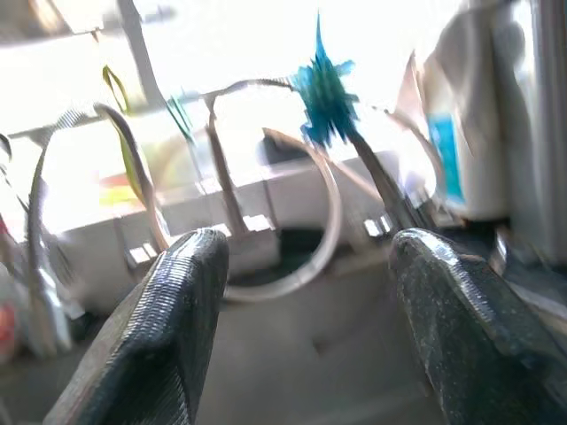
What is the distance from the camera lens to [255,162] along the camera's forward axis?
1.694 feet

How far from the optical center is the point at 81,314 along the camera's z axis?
43.0 cm

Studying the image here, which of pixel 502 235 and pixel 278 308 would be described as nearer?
pixel 502 235

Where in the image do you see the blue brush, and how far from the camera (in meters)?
(324, 92), 0.303 meters

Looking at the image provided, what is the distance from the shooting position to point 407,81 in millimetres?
434

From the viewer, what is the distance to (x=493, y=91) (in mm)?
356

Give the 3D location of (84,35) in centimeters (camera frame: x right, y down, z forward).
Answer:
(-26.0, -22.6, 45.1)

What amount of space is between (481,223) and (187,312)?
0.443 metres

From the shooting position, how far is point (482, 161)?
38.2 centimetres

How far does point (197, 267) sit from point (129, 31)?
49.3 cm

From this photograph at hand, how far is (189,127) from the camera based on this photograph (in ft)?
1.582

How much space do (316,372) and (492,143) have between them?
35.8cm

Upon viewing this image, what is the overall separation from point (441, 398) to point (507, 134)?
36.4 centimetres

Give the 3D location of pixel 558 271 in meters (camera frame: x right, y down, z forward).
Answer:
(0.247, 0.055, 0.315)

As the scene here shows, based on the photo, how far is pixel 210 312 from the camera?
8.3cm

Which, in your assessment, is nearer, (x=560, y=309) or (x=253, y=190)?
(x=560, y=309)

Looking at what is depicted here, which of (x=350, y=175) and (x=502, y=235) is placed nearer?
(x=502, y=235)

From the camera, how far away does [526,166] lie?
1.081 feet
